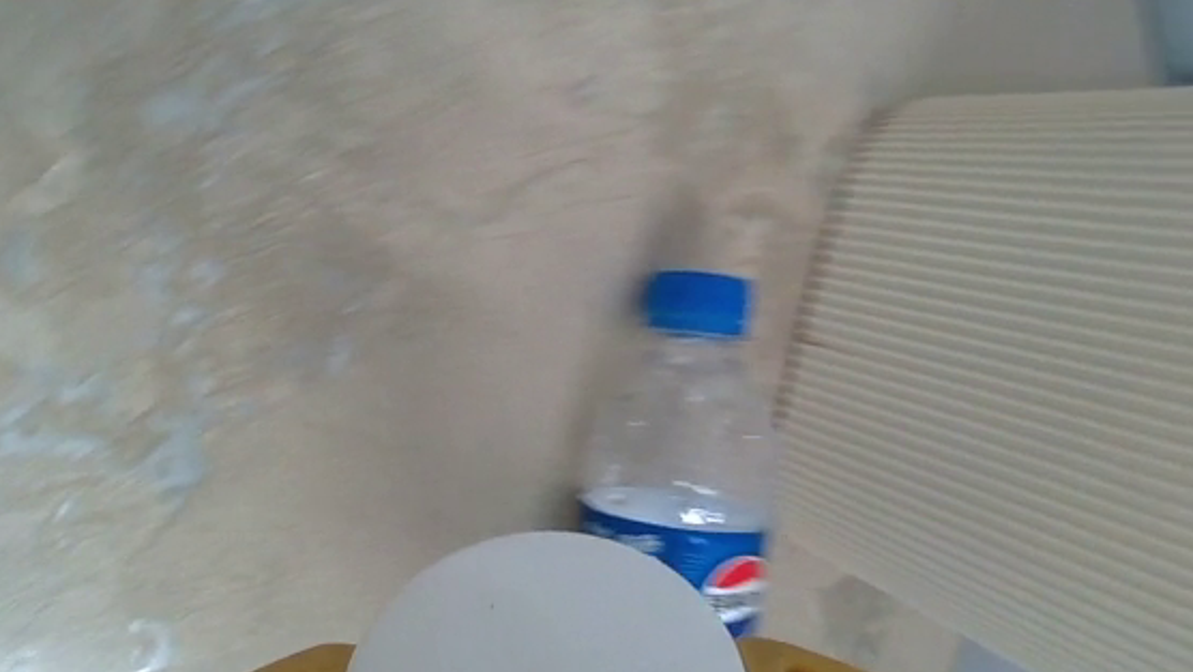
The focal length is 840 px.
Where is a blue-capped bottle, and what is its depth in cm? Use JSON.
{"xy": [681, 460], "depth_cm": 24.0}
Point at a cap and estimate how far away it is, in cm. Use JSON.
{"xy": [685, 299], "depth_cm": 24.2}
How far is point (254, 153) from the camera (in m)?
0.175
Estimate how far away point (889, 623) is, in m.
0.475
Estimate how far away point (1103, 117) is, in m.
0.267
